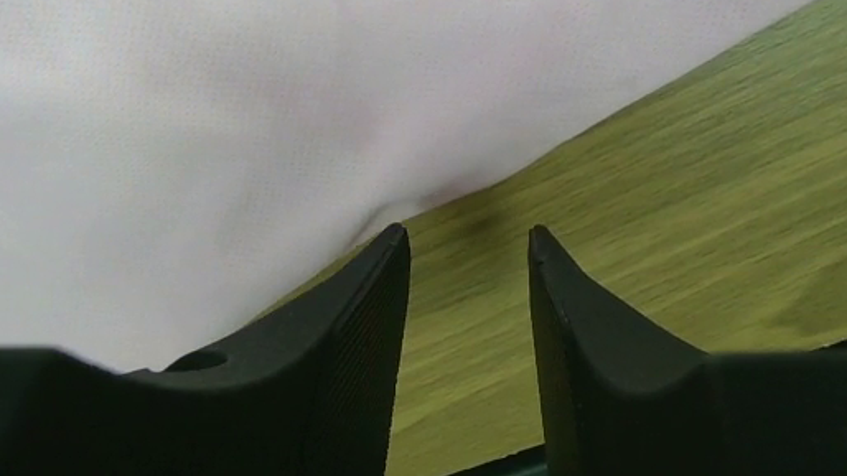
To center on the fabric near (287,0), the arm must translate left.
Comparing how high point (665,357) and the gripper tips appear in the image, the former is lower.
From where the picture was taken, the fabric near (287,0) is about 148 millimetres away.
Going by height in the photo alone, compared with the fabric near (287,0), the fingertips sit lower.
